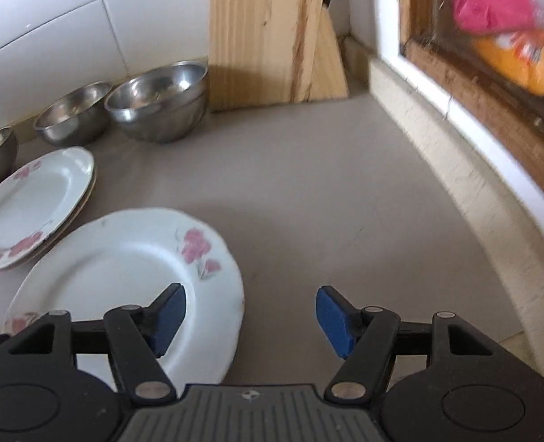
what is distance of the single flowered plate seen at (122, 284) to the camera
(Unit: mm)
199 mm
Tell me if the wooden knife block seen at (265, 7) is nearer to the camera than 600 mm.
yes
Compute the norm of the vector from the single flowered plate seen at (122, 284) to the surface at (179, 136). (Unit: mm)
169 mm
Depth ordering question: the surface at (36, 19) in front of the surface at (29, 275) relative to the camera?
no
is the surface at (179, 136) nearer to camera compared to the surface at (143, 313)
no
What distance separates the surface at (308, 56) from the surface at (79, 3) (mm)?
309 mm
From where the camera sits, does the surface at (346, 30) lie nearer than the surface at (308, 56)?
no
